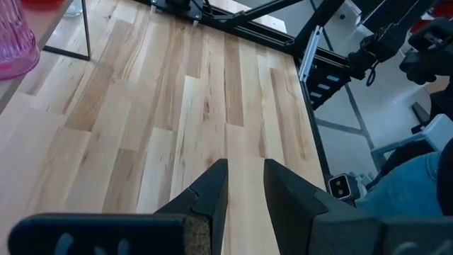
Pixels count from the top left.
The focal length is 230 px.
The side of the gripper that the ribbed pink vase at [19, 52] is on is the left.
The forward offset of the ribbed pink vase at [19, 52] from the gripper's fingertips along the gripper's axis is 113 millimetres.
